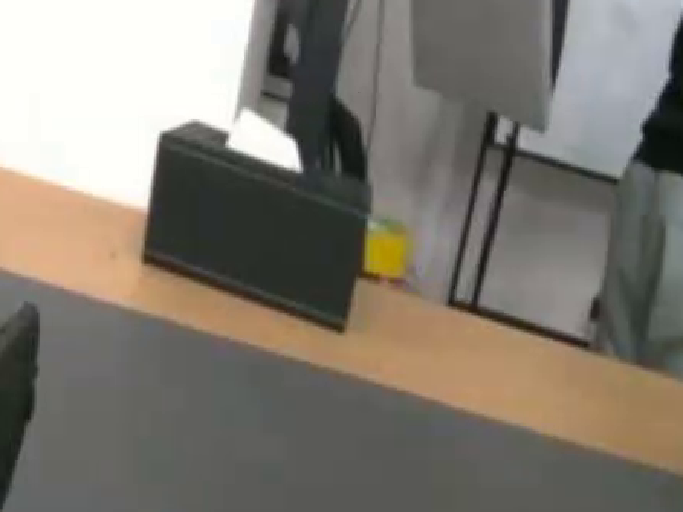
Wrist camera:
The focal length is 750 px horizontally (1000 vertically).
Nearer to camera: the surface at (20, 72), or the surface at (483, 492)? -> the surface at (483, 492)
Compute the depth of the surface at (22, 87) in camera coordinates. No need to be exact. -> 79 cm
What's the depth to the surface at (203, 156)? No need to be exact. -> 66 cm
